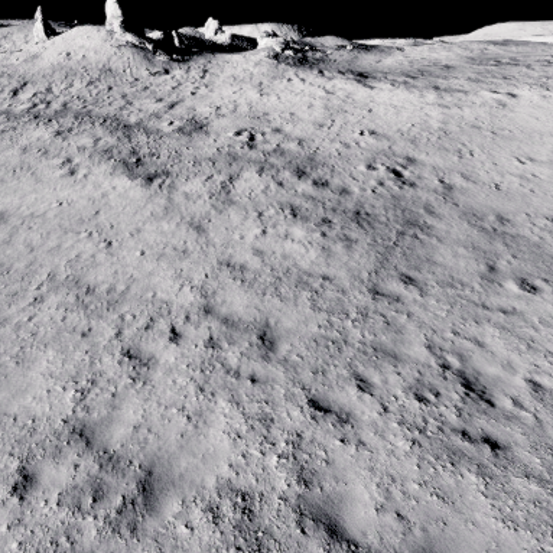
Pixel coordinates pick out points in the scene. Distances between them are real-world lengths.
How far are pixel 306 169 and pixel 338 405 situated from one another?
12528 millimetres

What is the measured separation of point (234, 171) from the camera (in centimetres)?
1887

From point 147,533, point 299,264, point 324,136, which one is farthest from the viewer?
point 324,136

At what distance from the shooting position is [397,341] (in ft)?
31.2

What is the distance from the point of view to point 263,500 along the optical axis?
20.0 feet

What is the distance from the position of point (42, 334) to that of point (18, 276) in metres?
3.34

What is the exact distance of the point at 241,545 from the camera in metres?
5.49

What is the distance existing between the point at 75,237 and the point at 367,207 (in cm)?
923

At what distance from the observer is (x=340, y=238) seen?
537 inches

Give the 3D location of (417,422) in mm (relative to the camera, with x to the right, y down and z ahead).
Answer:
(2341, 2427, 7433)

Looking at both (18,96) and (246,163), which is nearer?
(246,163)

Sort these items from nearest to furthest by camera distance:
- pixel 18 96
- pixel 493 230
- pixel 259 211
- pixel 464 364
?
pixel 464 364, pixel 493 230, pixel 259 211, pixel 18 96

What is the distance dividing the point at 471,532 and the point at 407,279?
6.85 meters

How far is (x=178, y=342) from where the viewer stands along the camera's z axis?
31.5ft

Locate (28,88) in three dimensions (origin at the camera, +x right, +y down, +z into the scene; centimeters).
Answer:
(-1821, -1342, 3587)

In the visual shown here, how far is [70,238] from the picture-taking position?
47.1 ft

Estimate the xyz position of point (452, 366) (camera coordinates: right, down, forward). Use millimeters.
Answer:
(3366, 1743, 8784)

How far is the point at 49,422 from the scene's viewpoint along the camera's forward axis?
7.62 meters

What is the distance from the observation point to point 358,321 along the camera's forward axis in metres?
10.1

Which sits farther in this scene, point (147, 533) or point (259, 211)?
point (259, 211)

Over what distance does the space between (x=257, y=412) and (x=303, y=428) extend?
87cm

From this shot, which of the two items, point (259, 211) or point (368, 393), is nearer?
point (368, 393)

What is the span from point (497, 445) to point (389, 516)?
2.28 m
